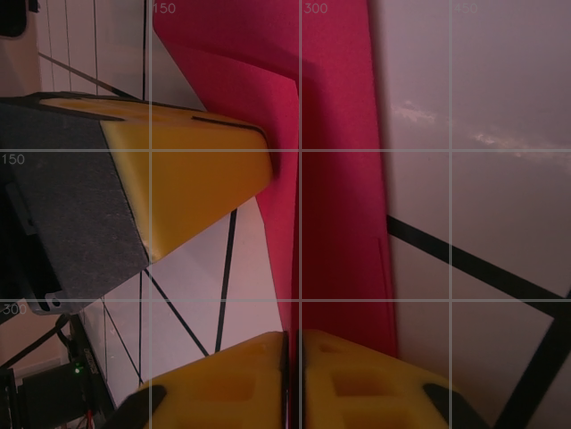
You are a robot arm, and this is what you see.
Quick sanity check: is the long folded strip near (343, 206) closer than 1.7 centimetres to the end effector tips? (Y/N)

N

